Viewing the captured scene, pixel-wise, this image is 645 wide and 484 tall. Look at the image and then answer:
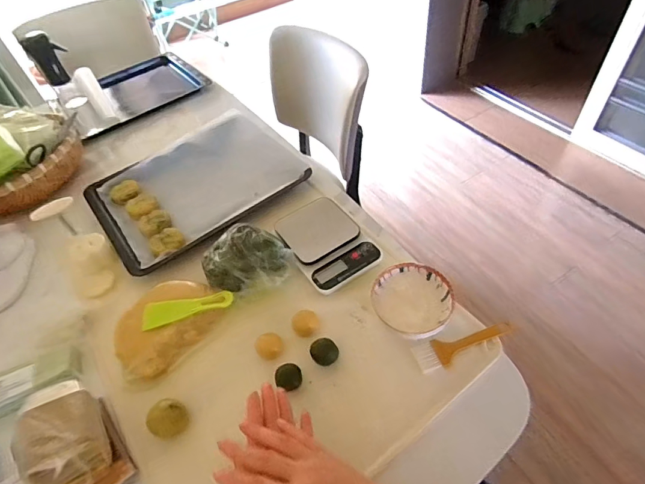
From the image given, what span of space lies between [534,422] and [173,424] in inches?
41.14

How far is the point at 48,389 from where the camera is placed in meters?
0.489

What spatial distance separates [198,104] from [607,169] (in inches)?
71.22

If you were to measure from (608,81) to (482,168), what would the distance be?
609mm

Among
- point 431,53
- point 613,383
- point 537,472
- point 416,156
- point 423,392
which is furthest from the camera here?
point 431,53

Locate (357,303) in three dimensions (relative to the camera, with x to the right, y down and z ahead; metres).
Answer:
(0.055, 0.098, 0.619)

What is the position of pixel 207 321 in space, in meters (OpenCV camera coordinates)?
(-0.181, 0.125, 0.623)

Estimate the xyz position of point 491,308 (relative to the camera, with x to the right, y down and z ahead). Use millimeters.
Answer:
(610, 241, 1405)

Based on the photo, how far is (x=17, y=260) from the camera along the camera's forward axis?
737 millimetres

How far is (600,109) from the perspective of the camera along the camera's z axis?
5.746ft

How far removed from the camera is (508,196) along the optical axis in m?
1.714

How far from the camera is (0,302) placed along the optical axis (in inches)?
28.28

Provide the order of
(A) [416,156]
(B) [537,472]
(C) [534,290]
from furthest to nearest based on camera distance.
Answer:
(A) [416,156] → (C) [534,290] → (B) [537,472]

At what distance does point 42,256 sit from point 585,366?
150.4 cm

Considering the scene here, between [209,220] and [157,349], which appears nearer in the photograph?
[157,349]

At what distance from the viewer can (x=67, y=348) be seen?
59.8 centimetres

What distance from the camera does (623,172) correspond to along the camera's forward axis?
1760mm

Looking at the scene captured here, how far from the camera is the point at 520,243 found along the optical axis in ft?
5.156

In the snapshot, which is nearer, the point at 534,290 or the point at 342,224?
the point at 342,224

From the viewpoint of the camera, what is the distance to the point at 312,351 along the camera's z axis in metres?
0.559

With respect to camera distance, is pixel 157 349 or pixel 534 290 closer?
pixel 157 349

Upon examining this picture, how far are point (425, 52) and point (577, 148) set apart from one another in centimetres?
91.9

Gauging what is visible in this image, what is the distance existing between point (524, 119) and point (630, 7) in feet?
2.068
